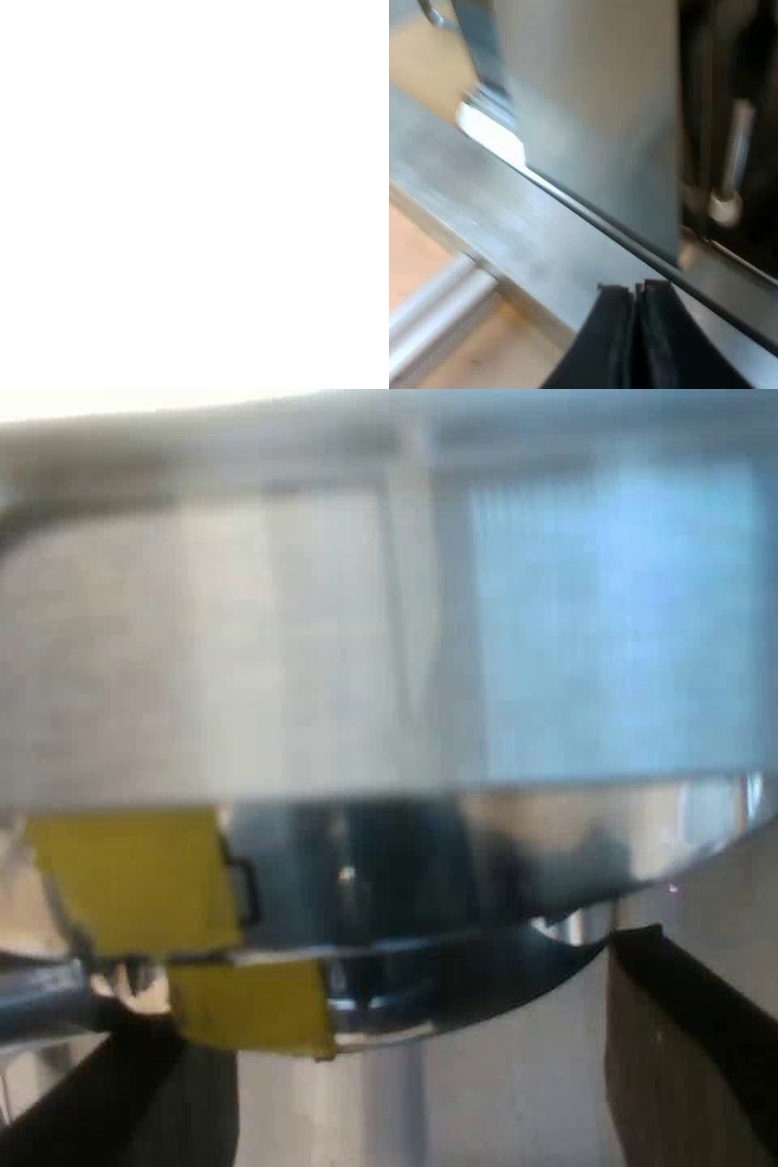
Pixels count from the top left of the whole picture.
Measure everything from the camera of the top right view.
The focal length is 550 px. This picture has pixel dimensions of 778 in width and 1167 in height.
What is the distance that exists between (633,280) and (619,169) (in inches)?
2.40

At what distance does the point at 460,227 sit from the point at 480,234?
14mm

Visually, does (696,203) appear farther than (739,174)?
Yes

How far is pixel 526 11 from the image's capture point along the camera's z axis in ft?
0.77

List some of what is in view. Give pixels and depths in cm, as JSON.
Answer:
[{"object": "thin steam wand", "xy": [734, 163], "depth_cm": 23.3}]

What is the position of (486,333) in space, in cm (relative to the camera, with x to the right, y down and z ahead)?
(-5.7, 8.3, 33.6)

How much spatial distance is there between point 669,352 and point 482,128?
1.024 feet

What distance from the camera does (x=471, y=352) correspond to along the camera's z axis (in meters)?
0.33

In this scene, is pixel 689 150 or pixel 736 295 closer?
pixel 689 150

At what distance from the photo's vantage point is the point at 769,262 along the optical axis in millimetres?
277

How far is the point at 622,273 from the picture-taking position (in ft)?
0.95

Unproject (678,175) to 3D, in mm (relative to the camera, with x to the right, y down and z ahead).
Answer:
(41, -8, 237)

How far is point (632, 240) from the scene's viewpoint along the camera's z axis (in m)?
0.30

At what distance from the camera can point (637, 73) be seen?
0.21m

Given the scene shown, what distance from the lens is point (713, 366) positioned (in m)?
0.08

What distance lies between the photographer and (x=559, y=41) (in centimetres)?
23.2

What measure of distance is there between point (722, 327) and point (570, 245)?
0.301 ft

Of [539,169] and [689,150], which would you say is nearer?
[689,150]
